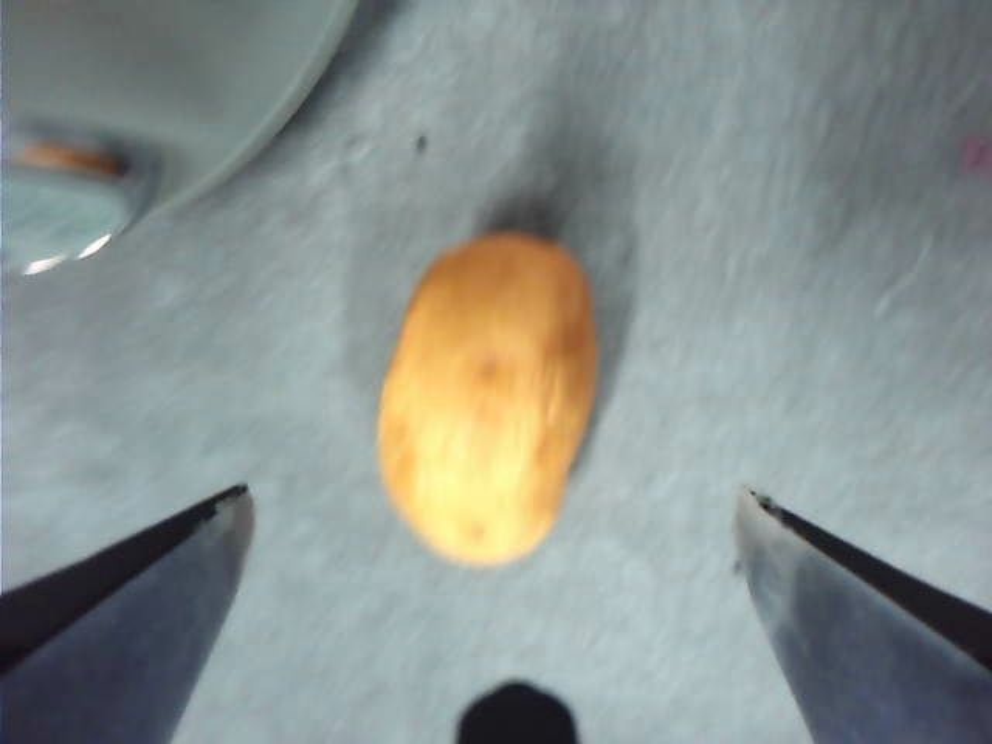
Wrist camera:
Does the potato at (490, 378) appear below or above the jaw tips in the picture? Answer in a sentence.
In the picture, the potato at (490, 378) is above the jaw tips.
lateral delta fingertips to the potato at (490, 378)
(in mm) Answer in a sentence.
The lateral shift required before the jaws line up with the potato at (490, 378) is 4 millimeters left.
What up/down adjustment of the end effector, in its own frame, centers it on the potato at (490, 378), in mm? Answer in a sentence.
In the end effector frame, the vertical misalignment between the approach axis and the potato at (490, 378) is 6 millimeters up.
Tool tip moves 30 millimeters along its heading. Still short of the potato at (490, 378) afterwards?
Yes.
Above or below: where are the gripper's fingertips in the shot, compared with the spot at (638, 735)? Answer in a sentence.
The gripper's fingertips appear above the spot at (638, 735) in the shot.
